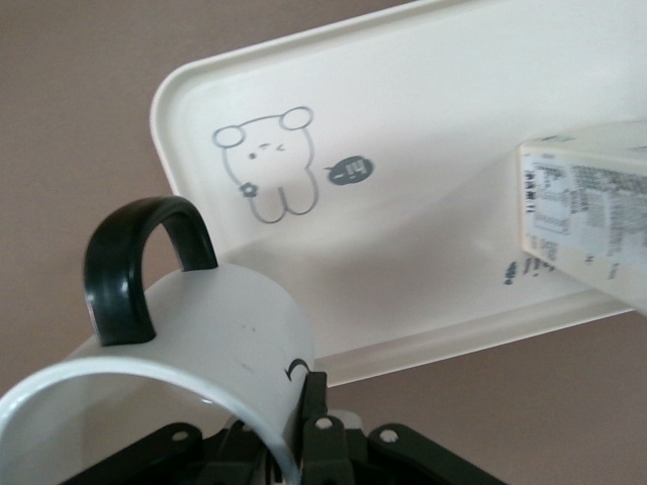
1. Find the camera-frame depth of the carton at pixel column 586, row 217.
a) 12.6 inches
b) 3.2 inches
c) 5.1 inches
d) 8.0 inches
d) 8.0 inches
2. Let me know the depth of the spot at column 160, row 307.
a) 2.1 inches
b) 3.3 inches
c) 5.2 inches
c) 5.2 inches
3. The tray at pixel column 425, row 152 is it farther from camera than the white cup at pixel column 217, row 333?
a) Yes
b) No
a) Yes
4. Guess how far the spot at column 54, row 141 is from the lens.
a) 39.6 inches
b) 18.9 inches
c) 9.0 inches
c) 9.0 inches
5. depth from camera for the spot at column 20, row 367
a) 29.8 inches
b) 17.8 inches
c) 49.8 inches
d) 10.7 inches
d) 10.7 inches
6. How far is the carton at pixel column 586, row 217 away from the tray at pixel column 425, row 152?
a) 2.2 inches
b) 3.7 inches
b) 3.7 inches
